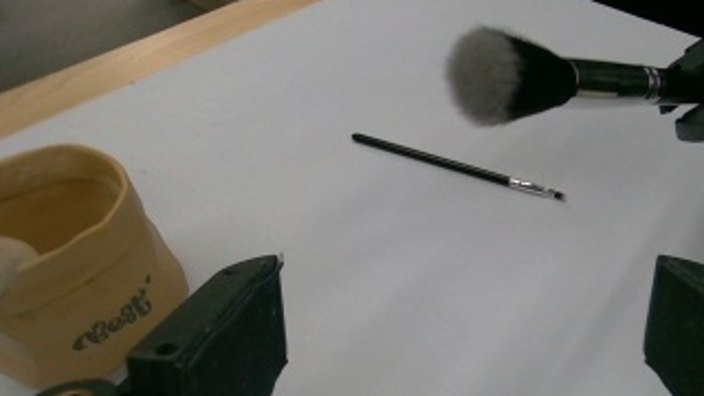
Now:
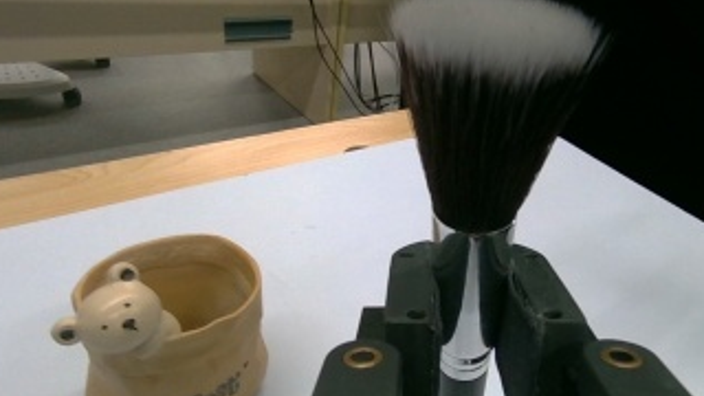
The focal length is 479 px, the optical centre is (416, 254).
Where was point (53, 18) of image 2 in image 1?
out of view
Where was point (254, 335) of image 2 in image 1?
[146, 245]
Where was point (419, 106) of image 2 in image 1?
moved
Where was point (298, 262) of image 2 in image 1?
[208, 165]
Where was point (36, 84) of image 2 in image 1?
out of view
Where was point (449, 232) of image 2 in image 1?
moved
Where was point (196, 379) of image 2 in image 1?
[85, 306]
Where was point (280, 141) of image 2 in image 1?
[171, 40]
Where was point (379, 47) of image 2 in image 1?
out of view
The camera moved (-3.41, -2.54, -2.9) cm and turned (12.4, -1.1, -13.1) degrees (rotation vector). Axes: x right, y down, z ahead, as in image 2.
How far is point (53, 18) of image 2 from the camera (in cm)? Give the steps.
In image 1: out of view, so can't triangulate
Depth ≈ 110.4 cm
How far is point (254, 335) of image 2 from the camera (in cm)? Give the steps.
In image 1: (146, 245)
Lens distortion: small
With the camera's turn undone = (146, 245) rotated by (-12.4, 1.1, 13.1) degrees = (154, 288)
Parallax in x = 154 - 254 = -100 px
Pixels from centre = 154 - 416 = -262 px
Depth = (focal length × move right - pixels from centre × move ahead) / parallax = (479 × (-3.41) - (-262) × (-2.9)) / (-100) = (-1633.39 - 759.8) / (-100) = -2393.19 / (-100) = 23.9 cm
